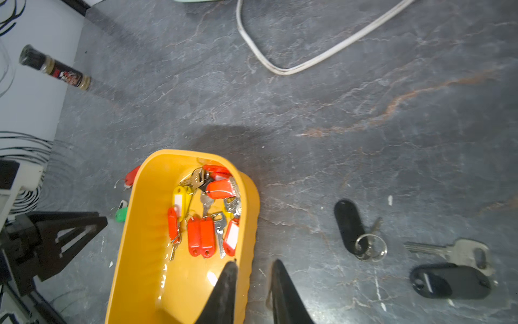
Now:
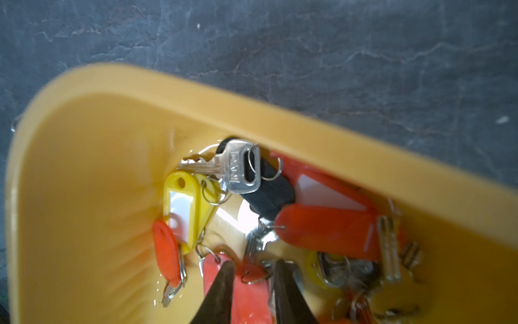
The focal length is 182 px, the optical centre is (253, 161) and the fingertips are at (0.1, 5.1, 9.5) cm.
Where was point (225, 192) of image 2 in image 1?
[194, 190]
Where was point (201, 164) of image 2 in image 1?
[186, 181]
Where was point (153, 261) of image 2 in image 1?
[167, 232]
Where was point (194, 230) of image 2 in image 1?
[183, 209]
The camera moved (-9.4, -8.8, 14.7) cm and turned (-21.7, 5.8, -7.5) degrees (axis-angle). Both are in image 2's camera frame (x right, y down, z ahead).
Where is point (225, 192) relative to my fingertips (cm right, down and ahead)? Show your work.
In image 1: (194, 190)
Lens distortion: small
Corrected for the turn = (194, 190) rotated by (21.7, -5.8, 7.5) degrees = (172, 110)
Shift in y = 110 - 192 = -82 px
Pixels from centre = 110 - 161 = -51 px
Depth = (focal length * move down - pixels from centre * move ahead) / shift = (182 * (-8.8) - (-51) * 14.7) / (-82) = (-1601.6 - (-749.7)) / (-82) = -851.9 / (-82) = 10.4 cm
Right of the camera = (x - centre x) * depth / focal length = (225 - 253) * 10.4 / 182 = -1.6 cm
Down from the camera = (y - centre y) * depth / focal length = (192 - 161) * 10.4 / 182 = 1.8 cm
Offset = (right, down, depth) - fingertips = (-1.6, 1.8, 10.4) - (0.1, 5.1, 9.5) = (-1.7, -3.3, 0.9) cm
Would the fingertips close on that exact spot? no
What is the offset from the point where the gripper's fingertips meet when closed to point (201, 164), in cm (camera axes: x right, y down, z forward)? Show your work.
In image 1: (186, 181)
Lens distortion: small
Corrected for the turn = (186, 181) rotated by (21.7, -5.8, 7.5) degrees = (163, 99)
Shift in y = 99 - 164 = -65 px
Pixels from centre = 99 - 161 = -62 px
Depth = (focal length * move down - pixels from centre * move ahead) / shift = (182 * (-8.8) - (-62) * 14.7) / (-65) = (-1601.6 - (-911.4)) / (-65) = -690.2 / (-65) = 10.6 cm
Right of the camera = (x - centre x) * depth / focal length = (201 - 253) * 10.6 / 182 = -3.0 cm
Down from the camera = (y - centre y) * depth / focal length = (164 - 161) * 10.6 / 182 = 0.2 cm
Offset = (right, down, depth) - fingertips = (-3.0, 0.2, 10.6) - (0.1, 5.1, 9.5) = (-3.1, -4.9, 1.1) cm
Would the fingertips close on that exact spot? no
